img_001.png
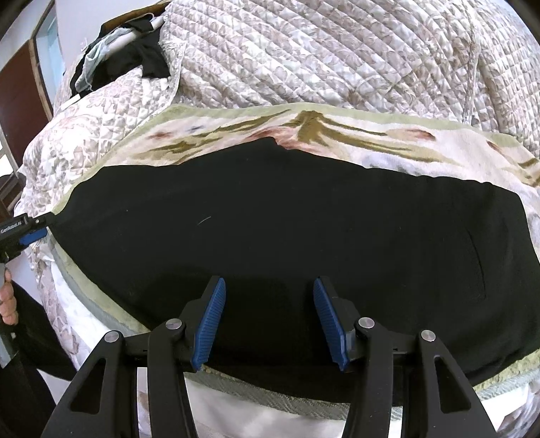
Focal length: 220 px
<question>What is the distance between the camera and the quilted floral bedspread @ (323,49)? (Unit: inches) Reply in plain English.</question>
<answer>Depth: 14.7 in.</answer>
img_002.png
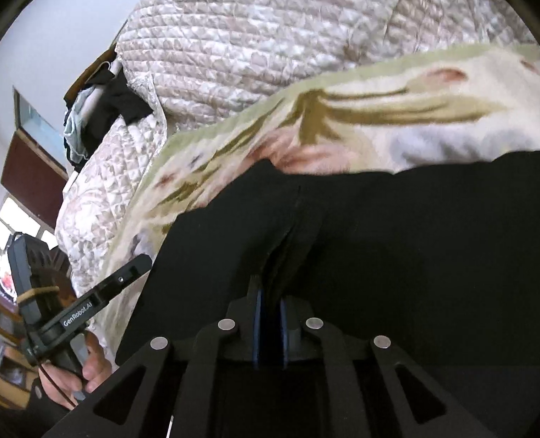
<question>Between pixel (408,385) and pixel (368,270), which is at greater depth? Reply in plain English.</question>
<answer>I think pixel (368,270).</answer>
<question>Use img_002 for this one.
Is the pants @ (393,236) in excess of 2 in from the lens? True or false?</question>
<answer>True</answer>
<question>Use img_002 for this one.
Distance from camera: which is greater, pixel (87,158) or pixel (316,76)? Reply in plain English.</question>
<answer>Pixel (87,158), it's more distant.</answer>
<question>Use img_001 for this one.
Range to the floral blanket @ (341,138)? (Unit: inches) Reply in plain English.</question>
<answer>It's 11.6 in away.</answer>
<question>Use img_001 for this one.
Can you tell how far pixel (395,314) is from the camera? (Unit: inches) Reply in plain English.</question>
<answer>Roughly 3.9 in from the viewpoint.</answer>
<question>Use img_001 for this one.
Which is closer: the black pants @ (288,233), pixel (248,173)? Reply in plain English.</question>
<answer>It looks like the black pants @ (288,233) is nearer.</answer>
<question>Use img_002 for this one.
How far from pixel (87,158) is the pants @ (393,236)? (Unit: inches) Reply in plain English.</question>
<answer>Roughly 30.5 in in a straight line.</answer>
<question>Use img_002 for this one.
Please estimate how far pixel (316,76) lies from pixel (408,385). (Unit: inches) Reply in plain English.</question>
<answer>roughly 15.7 in</answer>
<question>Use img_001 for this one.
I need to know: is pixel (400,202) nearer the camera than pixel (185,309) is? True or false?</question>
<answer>False</answer>
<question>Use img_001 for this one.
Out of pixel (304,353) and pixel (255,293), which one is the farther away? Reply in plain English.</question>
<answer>That's pixel (255,293).</answer>
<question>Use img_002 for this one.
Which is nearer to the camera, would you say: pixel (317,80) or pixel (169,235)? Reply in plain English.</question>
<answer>That's pixel (169,235).</answer>
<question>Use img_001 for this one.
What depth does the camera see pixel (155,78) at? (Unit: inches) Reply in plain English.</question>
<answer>Looks like 18.5 in.</answer>
